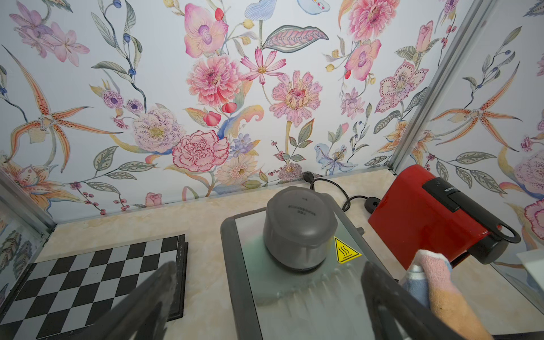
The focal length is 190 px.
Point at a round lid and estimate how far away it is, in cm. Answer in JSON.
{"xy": [303, 220], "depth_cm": 18.5}
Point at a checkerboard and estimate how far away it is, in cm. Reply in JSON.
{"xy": [68, 289], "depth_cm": 37.7}
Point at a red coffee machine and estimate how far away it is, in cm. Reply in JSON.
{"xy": [425, 215], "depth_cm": 42.0}
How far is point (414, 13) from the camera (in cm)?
48.3
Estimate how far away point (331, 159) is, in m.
0.714
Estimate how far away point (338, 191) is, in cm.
66.8
